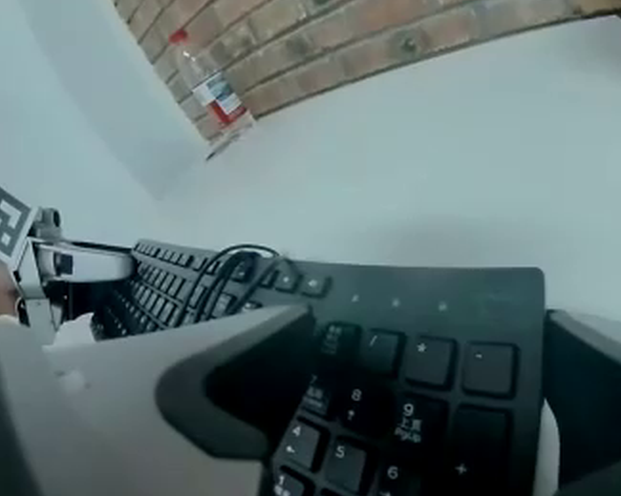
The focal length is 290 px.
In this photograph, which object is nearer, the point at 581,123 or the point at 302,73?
the point at 581,123

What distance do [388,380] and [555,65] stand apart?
10.96 inches

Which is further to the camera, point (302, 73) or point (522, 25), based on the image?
point (302, 73)

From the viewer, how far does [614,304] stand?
70 millimetres

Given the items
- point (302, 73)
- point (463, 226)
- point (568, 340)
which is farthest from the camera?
point (302, 73)

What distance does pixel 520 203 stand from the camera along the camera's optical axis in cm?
11.9

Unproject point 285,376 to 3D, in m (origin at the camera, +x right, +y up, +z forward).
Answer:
(-0.010, -0.044, 0.106)

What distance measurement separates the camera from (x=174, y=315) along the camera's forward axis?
7.79 inches

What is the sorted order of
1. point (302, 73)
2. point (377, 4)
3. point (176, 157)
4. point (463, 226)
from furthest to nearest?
point (176, 157) > point (302, 73) > point (377, 4) > point (463, 226)

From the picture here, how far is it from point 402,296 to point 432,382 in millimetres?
34

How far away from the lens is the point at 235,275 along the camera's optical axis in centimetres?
17.3

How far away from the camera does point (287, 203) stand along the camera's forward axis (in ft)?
0.886

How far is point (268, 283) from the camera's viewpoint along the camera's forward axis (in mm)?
156

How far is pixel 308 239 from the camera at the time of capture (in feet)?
0.706

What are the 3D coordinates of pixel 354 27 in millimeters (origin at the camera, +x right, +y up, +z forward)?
(41, 313, 344)

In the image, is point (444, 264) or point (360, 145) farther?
point (360, 145)

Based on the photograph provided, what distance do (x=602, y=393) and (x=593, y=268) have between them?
5.8 centimetres

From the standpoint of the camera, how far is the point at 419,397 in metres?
0.096

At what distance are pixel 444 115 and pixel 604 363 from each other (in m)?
0.223

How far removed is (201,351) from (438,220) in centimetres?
12.7

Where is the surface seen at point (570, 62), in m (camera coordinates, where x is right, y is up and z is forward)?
(0.217, 0.158, 0.146)

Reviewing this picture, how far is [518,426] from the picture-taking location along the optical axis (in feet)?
0.235

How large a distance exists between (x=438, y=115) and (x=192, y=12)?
53.3cm
